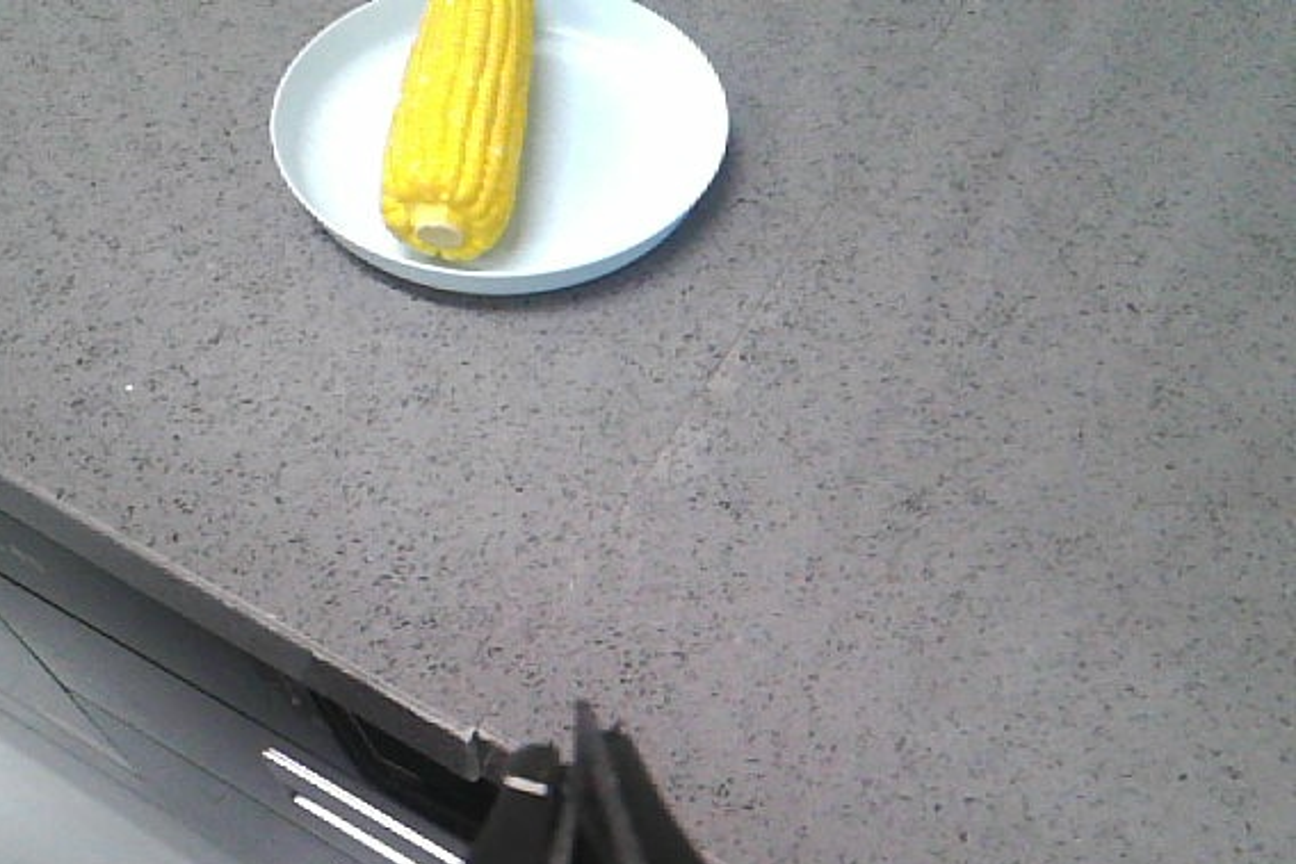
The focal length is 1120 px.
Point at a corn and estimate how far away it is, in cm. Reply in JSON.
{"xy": [459, 121], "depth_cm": 41.3}
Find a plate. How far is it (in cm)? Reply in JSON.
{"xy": [624, 160], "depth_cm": 46.9}
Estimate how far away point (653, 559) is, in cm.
36.9
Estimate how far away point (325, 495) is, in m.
0.380
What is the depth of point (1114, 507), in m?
0.384
